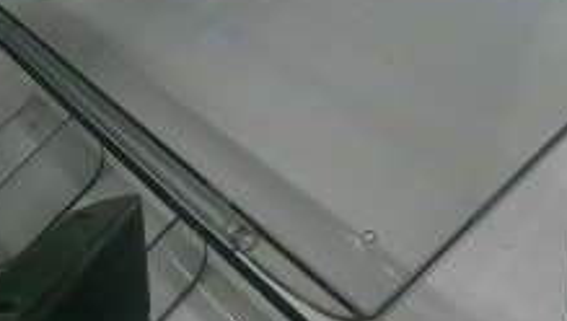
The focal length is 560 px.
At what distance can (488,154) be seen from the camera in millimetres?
152

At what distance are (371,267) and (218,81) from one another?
0.09 metres

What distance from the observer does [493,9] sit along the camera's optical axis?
0.578ft

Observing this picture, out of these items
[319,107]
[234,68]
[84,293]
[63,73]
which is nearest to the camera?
[84,293]

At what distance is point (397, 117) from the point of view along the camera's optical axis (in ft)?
0.55

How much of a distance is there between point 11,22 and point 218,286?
0.340 feet

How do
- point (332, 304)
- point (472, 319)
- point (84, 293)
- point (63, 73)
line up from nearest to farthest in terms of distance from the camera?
point (84, 293) → point (332, 304) → point (472, 319) → point (63, 73)

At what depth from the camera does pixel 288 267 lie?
0.10 m

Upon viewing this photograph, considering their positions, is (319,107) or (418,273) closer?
(418,273)

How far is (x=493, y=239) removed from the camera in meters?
0.14

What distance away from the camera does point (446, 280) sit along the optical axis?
139 mm

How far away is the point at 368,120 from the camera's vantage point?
0.17m

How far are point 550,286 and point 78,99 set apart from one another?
12.6 cm

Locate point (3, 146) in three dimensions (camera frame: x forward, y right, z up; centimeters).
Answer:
(21.8, -10.7, 0.5)

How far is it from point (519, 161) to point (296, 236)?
0.06m

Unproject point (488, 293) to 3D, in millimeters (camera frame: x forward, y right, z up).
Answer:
(134, 50, -32)

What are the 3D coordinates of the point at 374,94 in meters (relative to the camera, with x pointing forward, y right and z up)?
(0.174, 0.028, 0.020)

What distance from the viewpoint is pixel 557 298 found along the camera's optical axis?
0.13 metres

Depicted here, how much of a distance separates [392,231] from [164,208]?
0.07 metres

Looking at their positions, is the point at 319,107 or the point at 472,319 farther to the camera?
the point at 319,107

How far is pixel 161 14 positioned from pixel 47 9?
65 mm

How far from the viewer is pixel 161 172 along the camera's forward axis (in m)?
0.12

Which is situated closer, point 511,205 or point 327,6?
point 511,205
